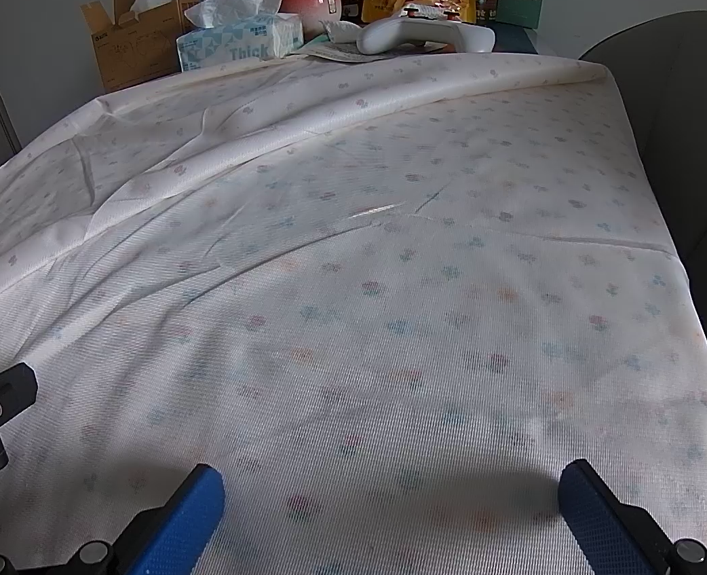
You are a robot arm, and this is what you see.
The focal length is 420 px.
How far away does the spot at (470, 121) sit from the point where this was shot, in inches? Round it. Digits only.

11

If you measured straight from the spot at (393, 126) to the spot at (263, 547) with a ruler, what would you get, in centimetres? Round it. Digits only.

26

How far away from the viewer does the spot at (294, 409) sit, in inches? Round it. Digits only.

5

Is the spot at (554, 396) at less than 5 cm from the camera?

no

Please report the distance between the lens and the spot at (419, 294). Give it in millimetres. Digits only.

157

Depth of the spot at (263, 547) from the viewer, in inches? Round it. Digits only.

4

